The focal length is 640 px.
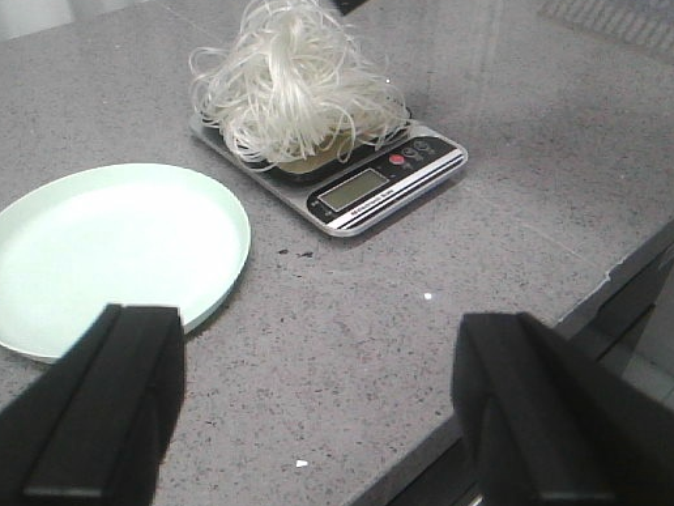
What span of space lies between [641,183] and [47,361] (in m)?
0.440

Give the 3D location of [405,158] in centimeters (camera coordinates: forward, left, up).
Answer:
(49.5, -5.3, 7.3)

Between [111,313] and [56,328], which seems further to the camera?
[56,328]

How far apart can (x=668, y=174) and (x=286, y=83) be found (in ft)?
1.025

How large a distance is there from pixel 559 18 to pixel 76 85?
54.1 cm

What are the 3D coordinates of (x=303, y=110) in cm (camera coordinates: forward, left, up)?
(44.4, 2.3, 10.0)

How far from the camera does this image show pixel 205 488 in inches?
12.88

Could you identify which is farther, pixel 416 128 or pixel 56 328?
pixel 416 128

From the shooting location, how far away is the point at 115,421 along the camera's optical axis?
0.083 metres

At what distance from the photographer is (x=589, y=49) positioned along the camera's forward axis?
2.231 feet

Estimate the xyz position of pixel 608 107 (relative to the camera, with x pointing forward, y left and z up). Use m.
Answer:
(0.591, -0.250, 0.134)

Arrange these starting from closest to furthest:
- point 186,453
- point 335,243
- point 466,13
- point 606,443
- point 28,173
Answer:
point 606,443, point 186,453, point 335,243, point 28,173, point 466,13

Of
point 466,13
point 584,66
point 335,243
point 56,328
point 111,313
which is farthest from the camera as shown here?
point 466,13

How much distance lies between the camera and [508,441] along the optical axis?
8.8cm

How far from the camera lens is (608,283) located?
43.4 cm

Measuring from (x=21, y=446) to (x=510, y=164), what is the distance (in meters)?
0.493

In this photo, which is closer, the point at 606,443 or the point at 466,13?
the point at 606,443

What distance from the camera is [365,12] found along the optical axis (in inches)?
29.68

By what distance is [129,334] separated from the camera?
100 millimetres

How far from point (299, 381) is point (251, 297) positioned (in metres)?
0.071

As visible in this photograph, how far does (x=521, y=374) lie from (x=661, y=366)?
1.408 meters

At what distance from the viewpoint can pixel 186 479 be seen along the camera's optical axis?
0.330 metres

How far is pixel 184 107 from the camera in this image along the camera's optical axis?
1.945 feet
